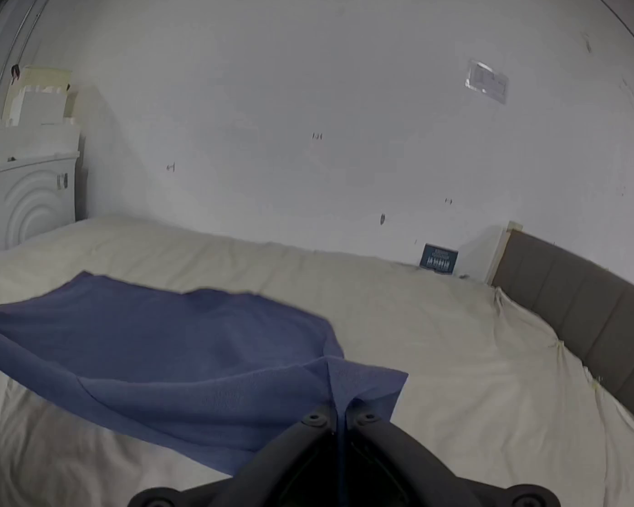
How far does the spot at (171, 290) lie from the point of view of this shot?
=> 53.0 centimetres
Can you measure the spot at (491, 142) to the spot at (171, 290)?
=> 132.6 centimetres
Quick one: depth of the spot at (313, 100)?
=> 96.2 centimetres
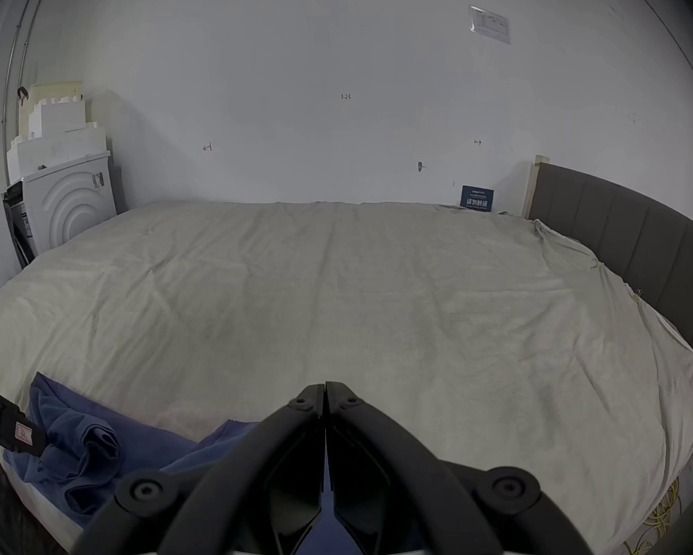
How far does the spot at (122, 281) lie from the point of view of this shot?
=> 40.8 centimetres
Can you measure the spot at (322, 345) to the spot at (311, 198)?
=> 91.2 centimetres
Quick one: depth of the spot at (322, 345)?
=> 33.3 centimetres
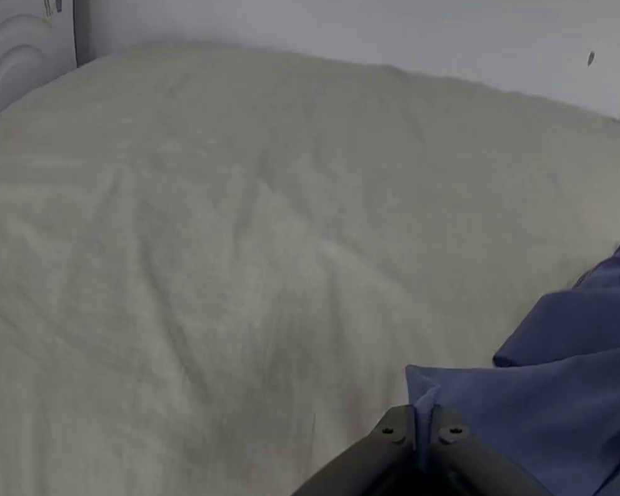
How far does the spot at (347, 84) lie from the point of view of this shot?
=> 63.8 centimetres
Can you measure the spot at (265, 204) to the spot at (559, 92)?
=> 103.1 centimetres
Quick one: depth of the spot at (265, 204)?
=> 32.6 centimetres
